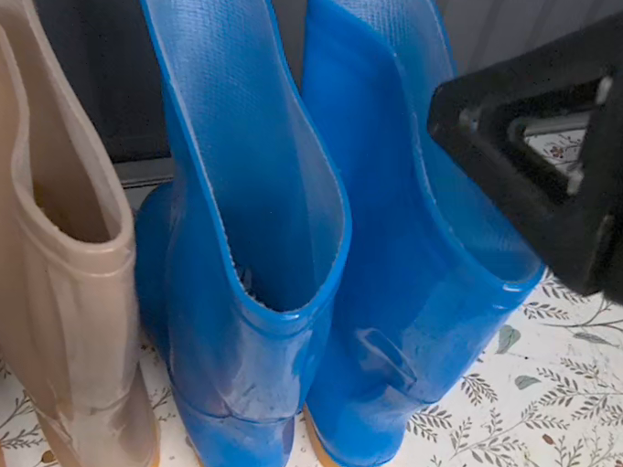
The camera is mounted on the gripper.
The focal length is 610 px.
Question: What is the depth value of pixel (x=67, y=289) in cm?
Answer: 20.5

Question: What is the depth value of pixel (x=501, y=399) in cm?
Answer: 46.4

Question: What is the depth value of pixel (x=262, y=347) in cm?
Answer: 19.8

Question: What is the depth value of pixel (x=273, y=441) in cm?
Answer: 32.9

